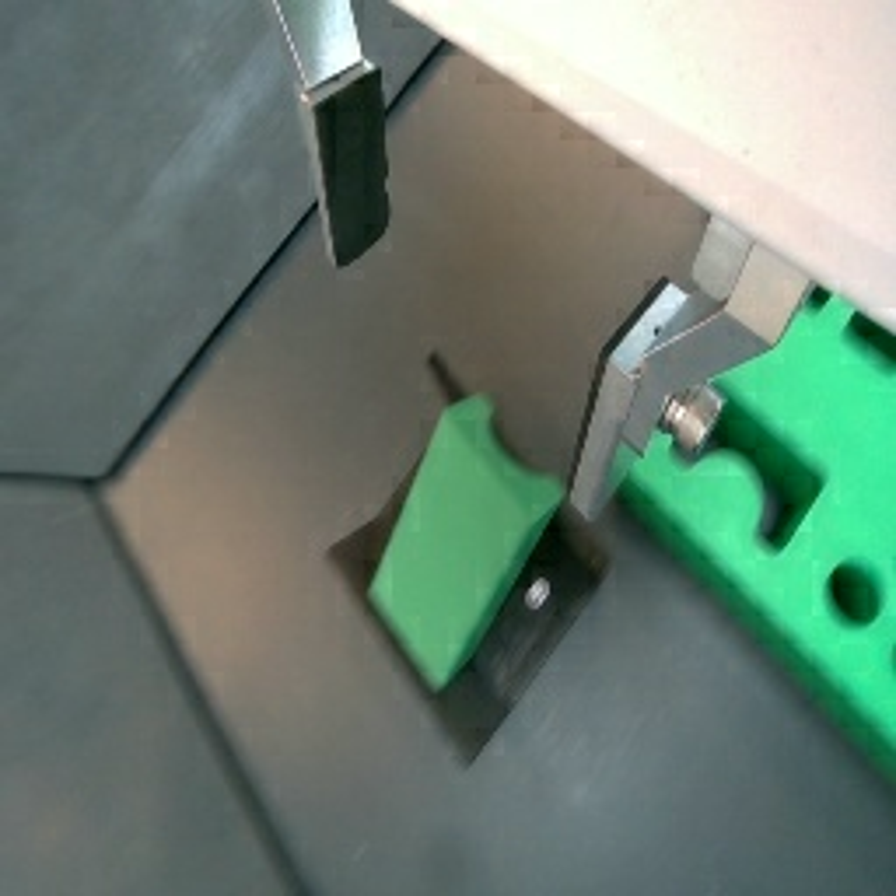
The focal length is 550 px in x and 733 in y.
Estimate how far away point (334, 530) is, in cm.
36.1
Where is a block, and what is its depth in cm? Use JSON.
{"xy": [470, 519], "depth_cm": 25.8}
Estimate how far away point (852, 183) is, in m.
0.06
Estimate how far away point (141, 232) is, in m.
0.38
